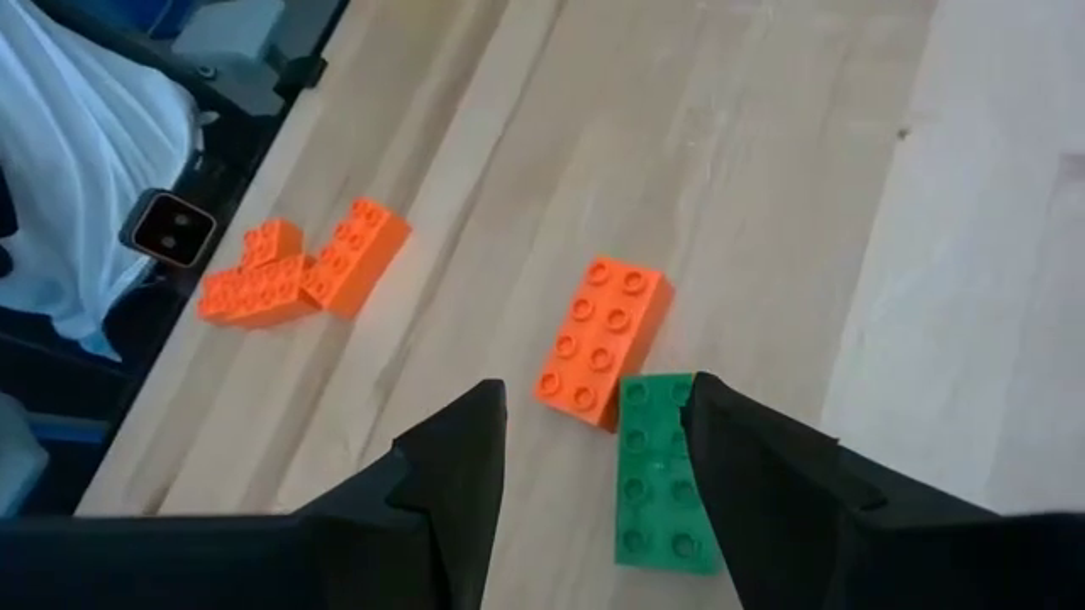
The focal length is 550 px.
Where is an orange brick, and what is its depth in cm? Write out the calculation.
Location: (602, 336)
Edges: (570, 415), (638, 264)
Size in the image = sqrt((638 - 570)^2 + (415 - 264)^2) = 166 px
True size: about 6.4 cm
Distance = focal length * true size / size in the image = 550 * 6.4 / 166 = 21.2 cm
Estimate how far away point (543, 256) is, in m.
0.264
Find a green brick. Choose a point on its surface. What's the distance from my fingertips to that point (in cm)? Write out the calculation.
Where the fingertips would meet: at (597, 401), depth: about 10.9 cm
Green brick: at (660, 470), depth: about 18.2 cm
Forward = object depth - fingertip depth = 18.2 - 10.9 = 7.3 cm
Right of the fingertips: about 2.8 cm
Down from the fingertips: about 3.5 cm
Straight-line distance = sqrt(forward^2 + right^2 + down^2) = sqrt(7.3^2 + 2.8^2 + 3.5^2) = 8.6 cm
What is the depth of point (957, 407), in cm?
16.7
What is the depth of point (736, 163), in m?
0.234
